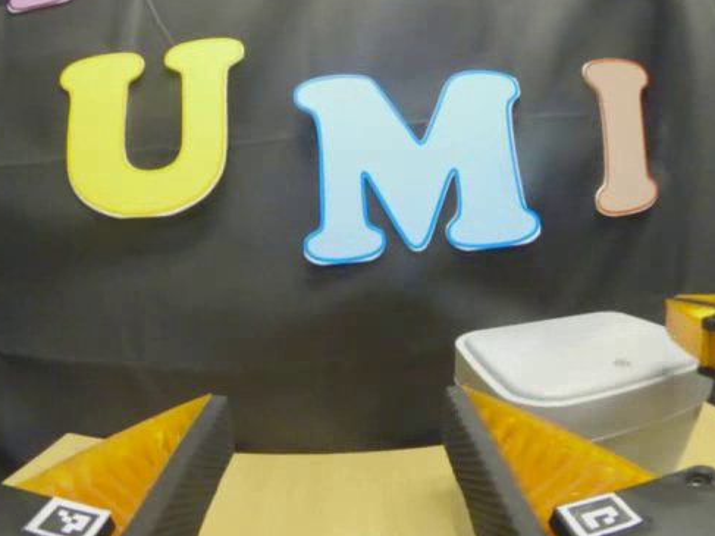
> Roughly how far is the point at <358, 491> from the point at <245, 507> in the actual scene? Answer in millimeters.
around 171 millimeters
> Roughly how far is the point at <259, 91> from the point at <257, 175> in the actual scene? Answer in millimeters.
around 163 millimeters
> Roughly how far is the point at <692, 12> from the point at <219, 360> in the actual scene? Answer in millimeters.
around 1322 millimeters
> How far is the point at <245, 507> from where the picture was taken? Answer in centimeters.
around 60.7 centimeters
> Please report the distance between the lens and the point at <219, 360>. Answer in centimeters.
around 75.3 centimeters
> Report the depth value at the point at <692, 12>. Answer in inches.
around 29.1 inches
